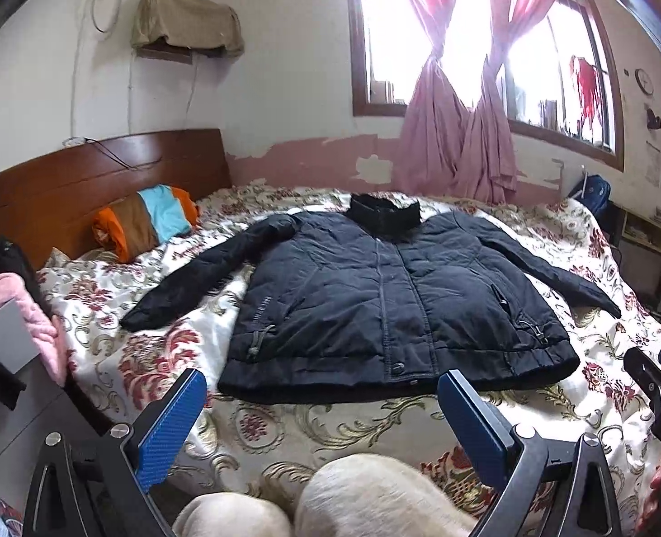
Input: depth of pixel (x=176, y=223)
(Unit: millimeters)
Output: 1073
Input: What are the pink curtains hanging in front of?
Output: The pink curtains are hanging in front of the window.
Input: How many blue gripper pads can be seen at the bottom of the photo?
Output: Two
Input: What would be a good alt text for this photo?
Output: A dark padded jacket laid out flat on a bed with floral bedding, seen from between two robot grippers.
